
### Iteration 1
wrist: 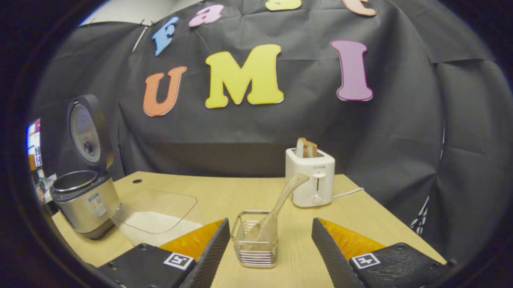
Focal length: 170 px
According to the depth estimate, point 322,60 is 55.7 cm from the camera.
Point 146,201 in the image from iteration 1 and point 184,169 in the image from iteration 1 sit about 33.4 cm from each other.

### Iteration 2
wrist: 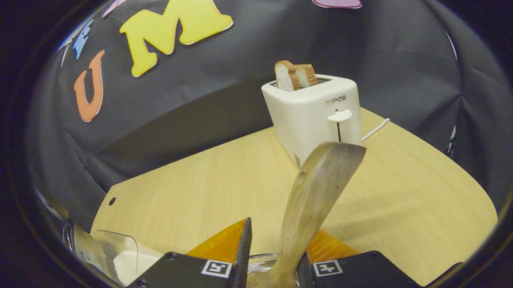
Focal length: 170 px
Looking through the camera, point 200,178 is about 38.9 cm away.
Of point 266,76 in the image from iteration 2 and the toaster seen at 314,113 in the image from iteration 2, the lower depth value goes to the toaster seen at 314,113 in the image from iteration 2.

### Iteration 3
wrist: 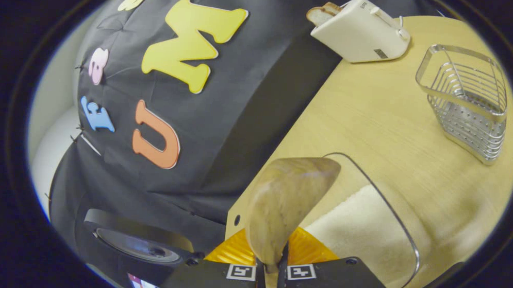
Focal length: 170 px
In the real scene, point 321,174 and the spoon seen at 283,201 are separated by 2.2 cm, point to point.
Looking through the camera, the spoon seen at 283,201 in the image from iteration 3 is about 7.1 cm away.
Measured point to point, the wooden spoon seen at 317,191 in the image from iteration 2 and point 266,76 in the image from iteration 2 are 39.8 cm apart.
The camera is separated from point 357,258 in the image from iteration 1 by 5.6 cm.
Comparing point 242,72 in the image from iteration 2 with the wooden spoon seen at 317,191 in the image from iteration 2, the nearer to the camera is the wooden spoon seen at 317,191 in the image from iteration 2.
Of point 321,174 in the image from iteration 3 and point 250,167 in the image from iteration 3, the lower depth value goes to point 321,174 in the image from iteration 3.
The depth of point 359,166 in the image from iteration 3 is 24.9 cm.
